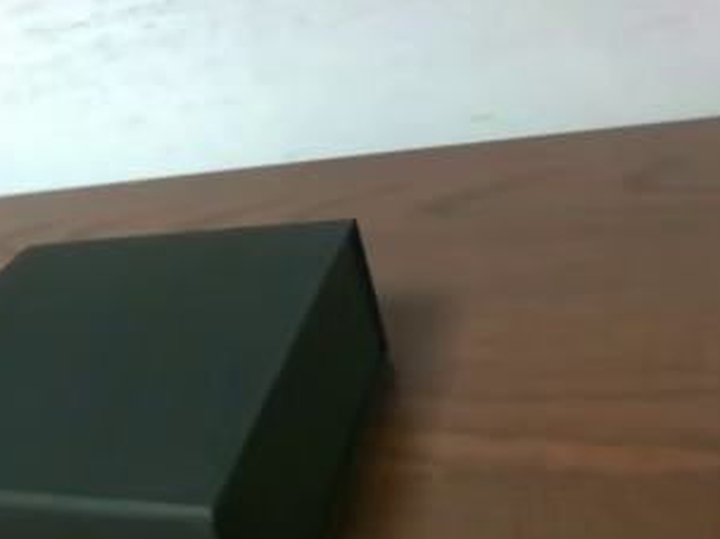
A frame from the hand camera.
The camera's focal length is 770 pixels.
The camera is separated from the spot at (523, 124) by 24 in.
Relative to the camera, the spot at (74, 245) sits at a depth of 17 in.
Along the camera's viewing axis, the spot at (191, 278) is 14 in out.
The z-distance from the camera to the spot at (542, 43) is 23 in.
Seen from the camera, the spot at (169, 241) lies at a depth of 16 in.
